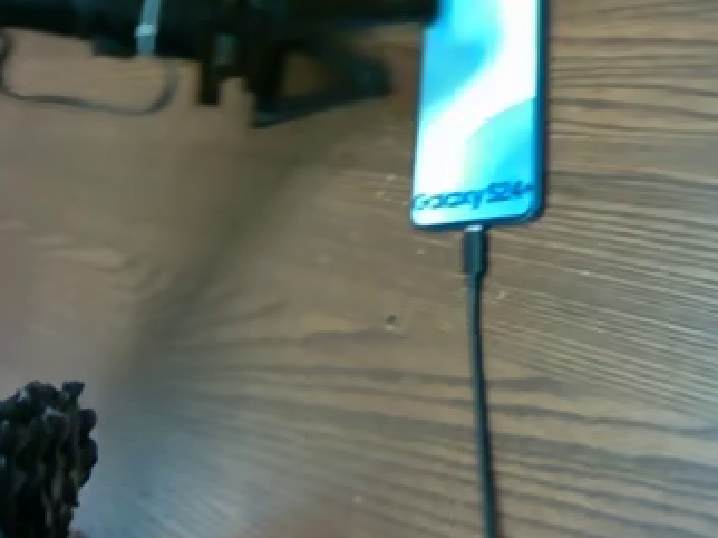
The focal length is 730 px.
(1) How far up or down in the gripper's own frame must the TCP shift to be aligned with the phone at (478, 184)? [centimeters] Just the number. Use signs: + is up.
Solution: -8.4
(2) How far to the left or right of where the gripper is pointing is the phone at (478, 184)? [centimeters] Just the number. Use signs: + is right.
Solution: 1.3
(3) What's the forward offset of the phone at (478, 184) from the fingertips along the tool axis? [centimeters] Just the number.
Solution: 24.3
